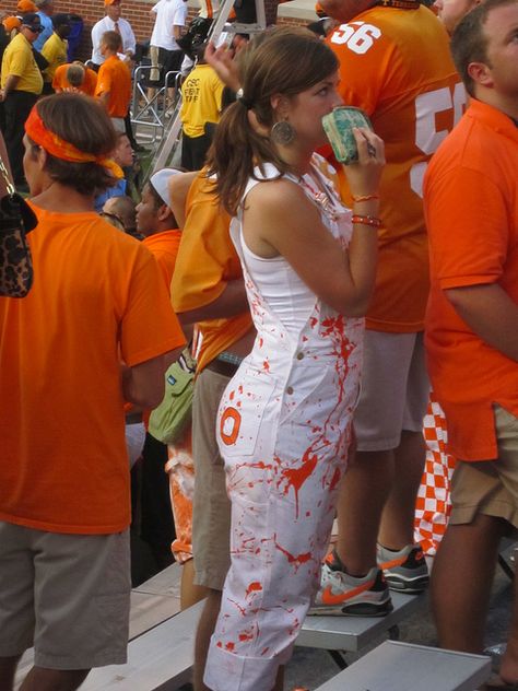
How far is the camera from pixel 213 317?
5331 mm

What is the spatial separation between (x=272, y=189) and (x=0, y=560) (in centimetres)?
117

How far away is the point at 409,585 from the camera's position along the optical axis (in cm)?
613

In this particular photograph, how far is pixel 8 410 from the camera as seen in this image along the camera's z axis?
16.0 ft

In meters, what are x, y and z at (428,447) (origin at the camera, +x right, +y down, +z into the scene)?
(0.64, 0.39, 7.53)

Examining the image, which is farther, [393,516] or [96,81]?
[96,81]

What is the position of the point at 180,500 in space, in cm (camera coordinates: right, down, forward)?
(-28, 55, 711)

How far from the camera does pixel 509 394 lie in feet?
16.1

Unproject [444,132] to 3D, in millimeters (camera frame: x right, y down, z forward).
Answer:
(523, -600, 5604)

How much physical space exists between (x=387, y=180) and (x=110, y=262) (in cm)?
100

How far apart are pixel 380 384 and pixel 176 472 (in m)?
1.76

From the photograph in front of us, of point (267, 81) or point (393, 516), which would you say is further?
point (393, 516)

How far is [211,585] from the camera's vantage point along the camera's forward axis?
5310 millimetres

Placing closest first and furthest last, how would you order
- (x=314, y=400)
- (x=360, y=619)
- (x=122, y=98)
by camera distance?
(x=314, y=400), (x=360, y=619), (x=122, y=98)

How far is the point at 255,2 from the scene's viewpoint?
12829 mm

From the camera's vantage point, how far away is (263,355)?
15.1 ft

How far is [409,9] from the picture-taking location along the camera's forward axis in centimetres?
560

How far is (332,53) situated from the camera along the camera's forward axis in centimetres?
471

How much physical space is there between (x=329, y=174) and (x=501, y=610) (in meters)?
2.23

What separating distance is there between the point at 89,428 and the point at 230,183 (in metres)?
0.71

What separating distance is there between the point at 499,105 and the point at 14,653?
1.84m

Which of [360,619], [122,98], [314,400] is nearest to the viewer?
[314,400]
